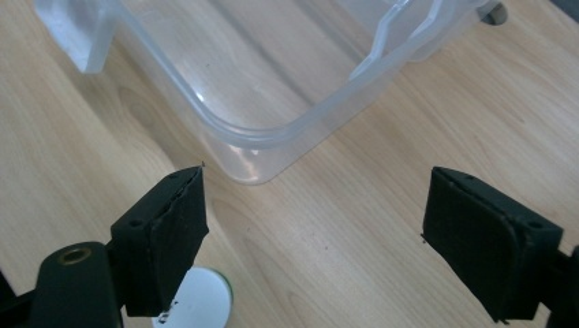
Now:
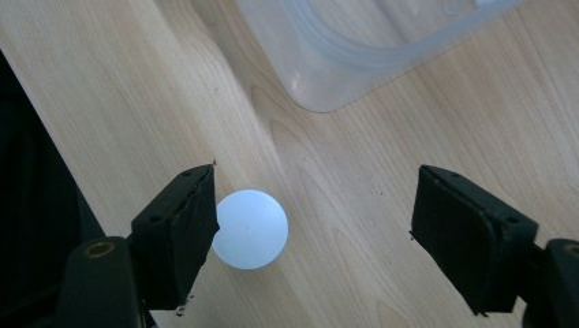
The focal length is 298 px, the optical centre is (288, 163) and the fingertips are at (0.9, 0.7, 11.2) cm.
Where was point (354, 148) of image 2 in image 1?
[292, 210]
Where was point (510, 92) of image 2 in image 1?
[417, 138]
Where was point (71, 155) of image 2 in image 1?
[13, 269]
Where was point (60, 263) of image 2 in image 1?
out of view
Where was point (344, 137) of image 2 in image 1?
[282, 202]
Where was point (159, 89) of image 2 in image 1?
[103, 189]
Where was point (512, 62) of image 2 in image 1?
[412, 114]
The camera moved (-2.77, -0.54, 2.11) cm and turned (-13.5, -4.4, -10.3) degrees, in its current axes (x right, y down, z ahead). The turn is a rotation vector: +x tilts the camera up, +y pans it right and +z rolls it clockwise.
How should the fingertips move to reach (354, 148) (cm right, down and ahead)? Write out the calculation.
In image 1: (292, 210)
Lens distortion: small
Corrected for the turn = (292, 210) rotated by (13.5, 4.4, 10.3) degrees = (313, 142)
Disparity in x = 313 − 354 = -41 px
Pixels from centre = 313 − 288 = 25 px
Depth = (focal length × move right − pixels from centre × move ahead) ÷ disparity = (298 × (-2.77) − 25 × 2.11) ÷ (-41) = (-825.46 − 52.75) ÷ (-41) = -878.21 ÷ (-41) = 21.4 cm
Right of the camera = (x − centre x) × depth ÷ focal length = (354 − 288) × 21.4 ÷ 298 = 4.7 cm
Down from the camera = (y − centre y) × depth ÷ focal length = (148 − 163) × 21.4 ÷ 298 = -1.1 cm
From the fingertips = (right, down, depth) − fingertips = (4.7, -1.1, 21.4) − (0.9, 0.7, 11.2) = (3.8, -1.8, 10.2) cm
If I closed now, would that point be between the fingertips? no
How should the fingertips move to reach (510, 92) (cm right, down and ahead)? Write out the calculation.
In image 1: (417, 138)
Lens distortion: small
Corrected for the turn = (417, 138) rotated by (13.5, 4.4, 10.3) degrees = (460, 91)
Disparity in x = 460 − 510 = -50 px
Pixels from centre = 460 − 288 = 172 px
Depth = (focal length × move right − pixels from centre × move ahead) ÷ disparity = (298 × (-2.77) − 172 × 2.11) ÷ (-50) = (-825.46 − 362.92) ÷ (-50) = -1188.38 ÷ (-50) = 23.8 cm
Right of the camera ≈ 17.9 cm
Down from the camera ≈ -5.8 cm
From the fingertips = (right, down, depth) − fingertips = (17.9, -5.8, 23.8) − (0.9, 0.7, 11.2) = (17.0, -6.5, 12.6) cm
If I closed now, would that point be between the fingertips? no
